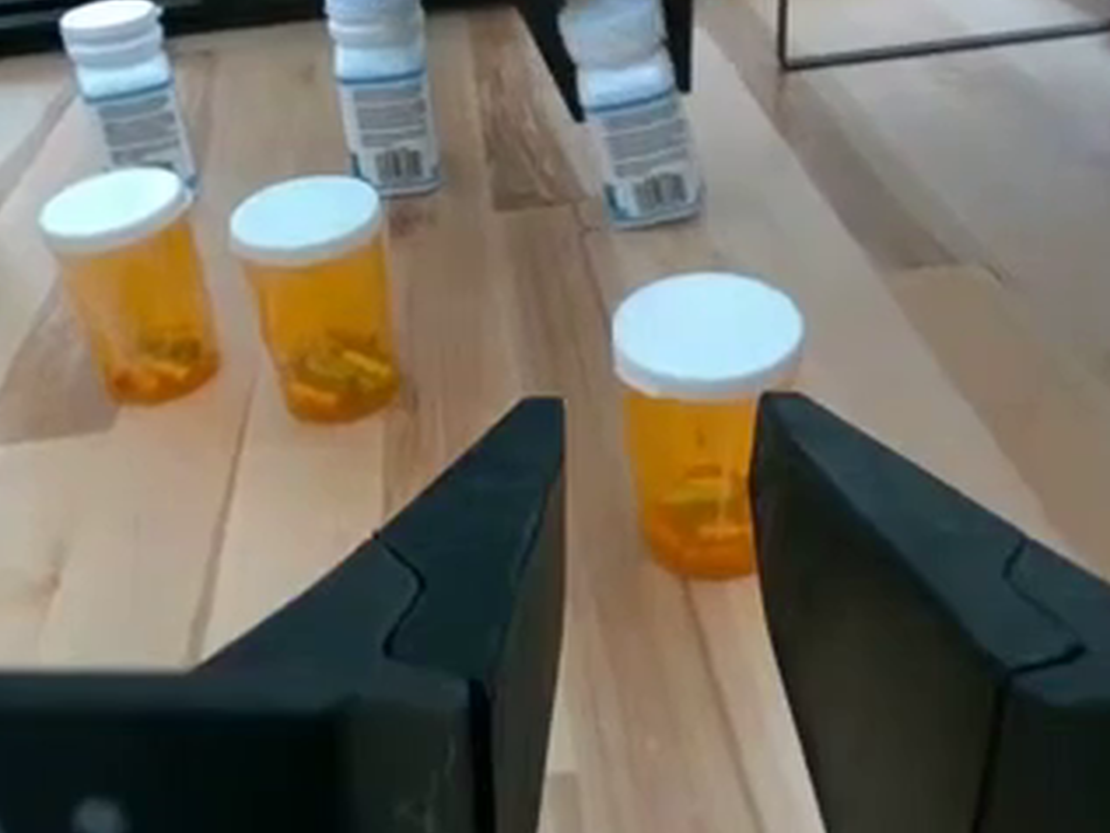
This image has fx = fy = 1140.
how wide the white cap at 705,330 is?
The white cap at 705,330: about 1.7 inches.
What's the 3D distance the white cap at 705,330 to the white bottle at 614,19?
I get 7.2 inches.
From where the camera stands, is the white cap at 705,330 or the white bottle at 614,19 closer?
It's the white cap.
